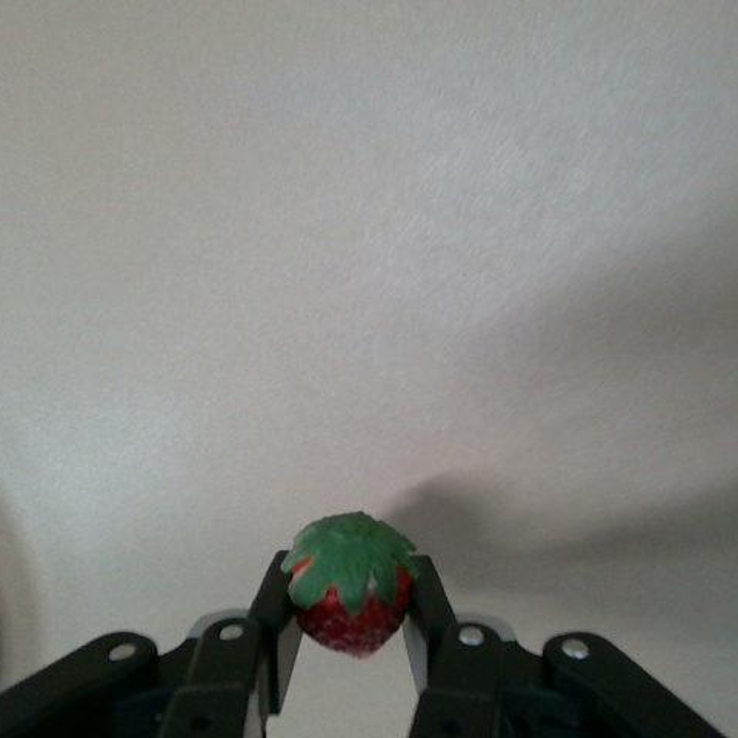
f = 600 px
From the image, the width of the red strawberry @ (351, 591) is estimated at 3.1 centimetres.
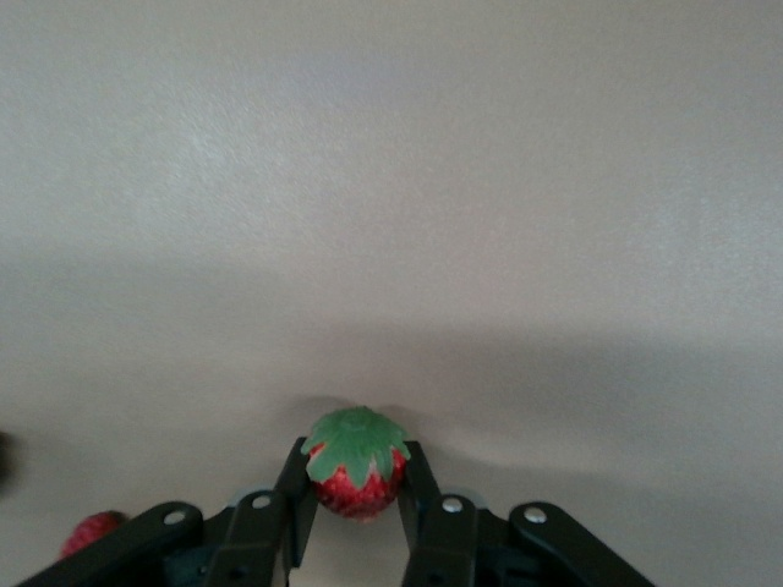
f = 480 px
From the image, the width of the small red strawberry @ (355, 470) is estimated at 3.1 centimetres.
